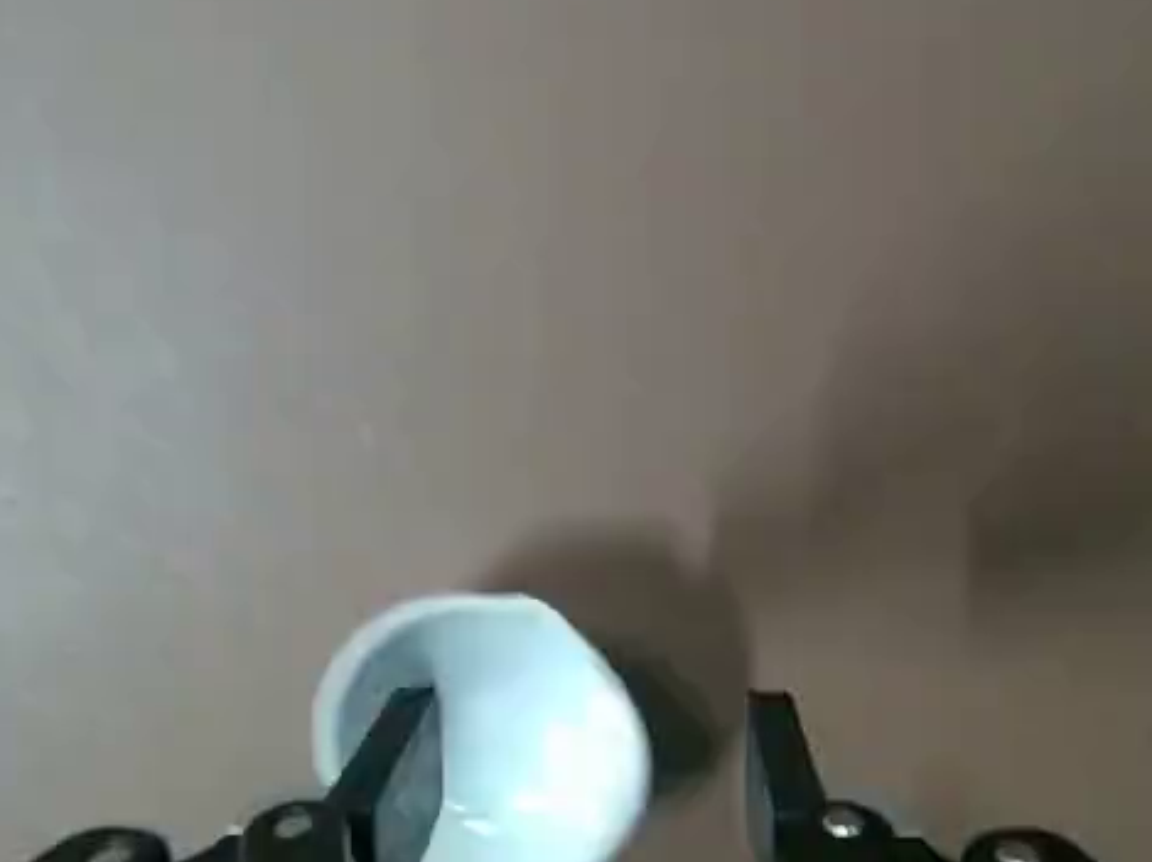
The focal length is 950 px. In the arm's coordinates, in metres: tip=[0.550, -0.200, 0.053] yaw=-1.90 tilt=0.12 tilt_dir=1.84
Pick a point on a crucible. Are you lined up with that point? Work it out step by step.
Crucible: at (541, 769)
Going straight down, the gripper lands at: (632, 612)
Offset right in the picture: about -0.019 m
Offset up in the picture: about -0.032 m
Picture right, in the arm's axes = (cos(yaw), sin(yaw)) = (cos(-1.90), sin(-1.90)) = (-0.323, -0.946)
Picture up, in the arm's axes = (-sin(yaw), cos(yaw)) = (0.946, -0.323)
Move = offset right * picture right + offset up * picture up = -0.019 * (-0.323, -0.946) + (-0.032) * (0.946, -0.323) = (-0.024, 0.028) m
New position = tip + move = (0.550, -0.200) + (-0.024, 0.028) = (0.526, -0.172) m
Length of the move = sqrt((-0.024)^2 + 0.028^2) = 0.037 m
Lined up (within 0.02 m)? 0.037 >= 0.02, so no
